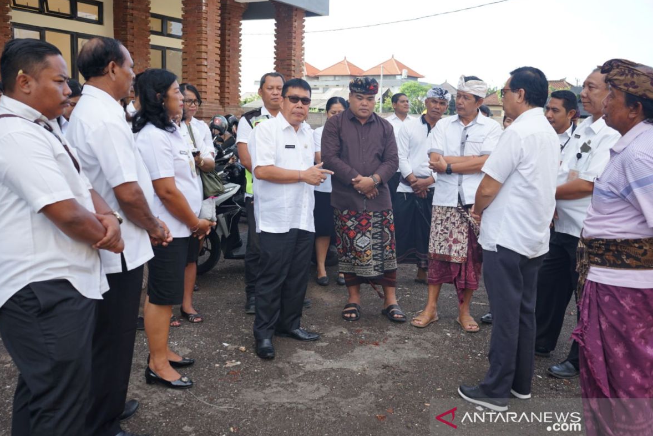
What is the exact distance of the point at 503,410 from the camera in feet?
10.9

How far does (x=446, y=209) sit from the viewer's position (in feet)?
15.7

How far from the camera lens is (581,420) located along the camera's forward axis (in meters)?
3.26

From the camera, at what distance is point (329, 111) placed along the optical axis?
6.52 meters

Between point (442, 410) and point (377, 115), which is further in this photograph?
point (377, 115)

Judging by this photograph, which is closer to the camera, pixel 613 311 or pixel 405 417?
pixel 613 311

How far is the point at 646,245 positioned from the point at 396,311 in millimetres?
2539

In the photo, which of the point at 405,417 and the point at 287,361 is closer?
the point at 405,417

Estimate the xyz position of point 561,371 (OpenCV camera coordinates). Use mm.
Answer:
(1680, 1098, 3860)

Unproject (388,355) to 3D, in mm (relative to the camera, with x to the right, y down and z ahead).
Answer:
(469, 1047, 4118)

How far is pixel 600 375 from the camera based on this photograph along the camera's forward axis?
2660mm

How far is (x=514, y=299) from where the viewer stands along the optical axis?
3301mm

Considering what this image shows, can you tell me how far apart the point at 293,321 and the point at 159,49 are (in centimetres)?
1147

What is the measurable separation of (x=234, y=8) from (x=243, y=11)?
543 mm

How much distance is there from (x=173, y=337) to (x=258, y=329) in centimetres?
76

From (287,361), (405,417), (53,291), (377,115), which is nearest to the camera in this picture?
(53,291)

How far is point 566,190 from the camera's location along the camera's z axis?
386cm

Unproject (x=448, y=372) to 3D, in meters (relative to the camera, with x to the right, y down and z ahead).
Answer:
(0.87, 1.10, 3.87)

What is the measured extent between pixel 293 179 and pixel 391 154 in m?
1.24

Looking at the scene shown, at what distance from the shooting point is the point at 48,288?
2.08 meters

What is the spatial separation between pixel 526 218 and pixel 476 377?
125cm

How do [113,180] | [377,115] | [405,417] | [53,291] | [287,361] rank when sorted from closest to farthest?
[53,291], [113,180], [405,417], [287,361], [377,115]

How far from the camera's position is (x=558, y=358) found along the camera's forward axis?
4.22 m
